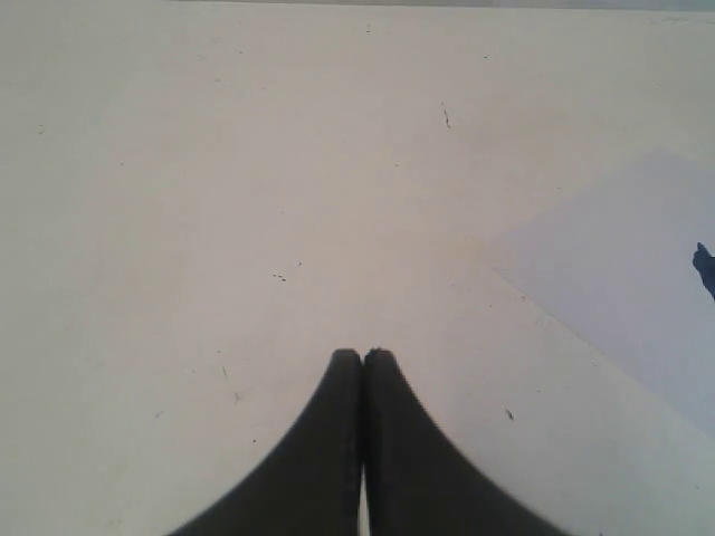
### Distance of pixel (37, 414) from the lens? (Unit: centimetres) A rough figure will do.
Somewhere near 25 centimetres.

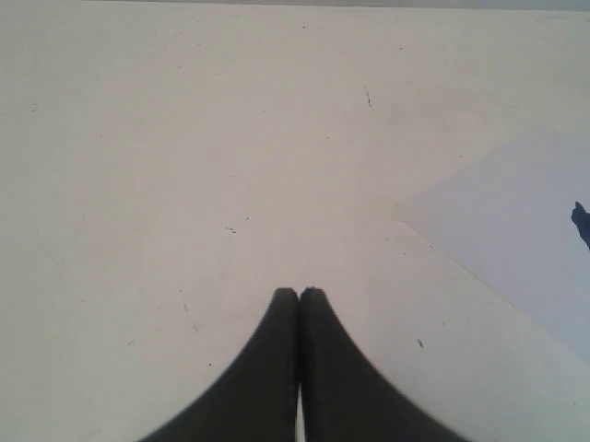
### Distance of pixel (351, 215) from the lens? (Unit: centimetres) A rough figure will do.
Somewhere near 33 centimetres.

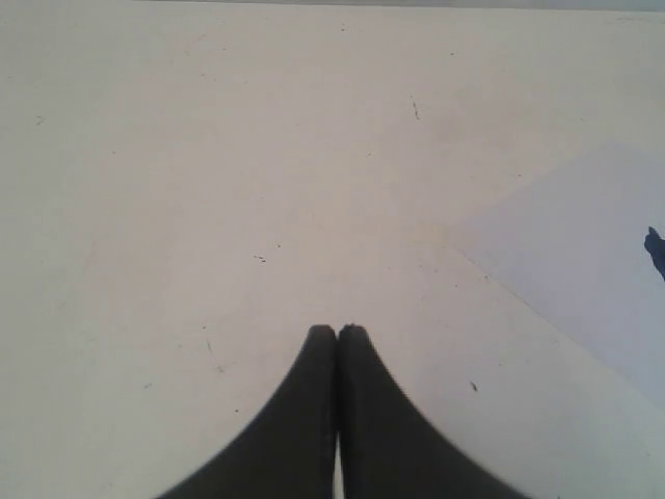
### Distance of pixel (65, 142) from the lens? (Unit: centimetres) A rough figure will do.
Somewhere near 40 centimetres.

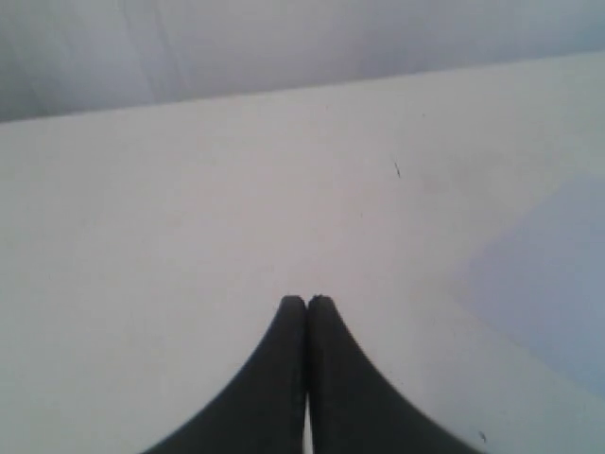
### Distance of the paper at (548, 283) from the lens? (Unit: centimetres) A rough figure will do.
Somewhere near 33 centimetres.

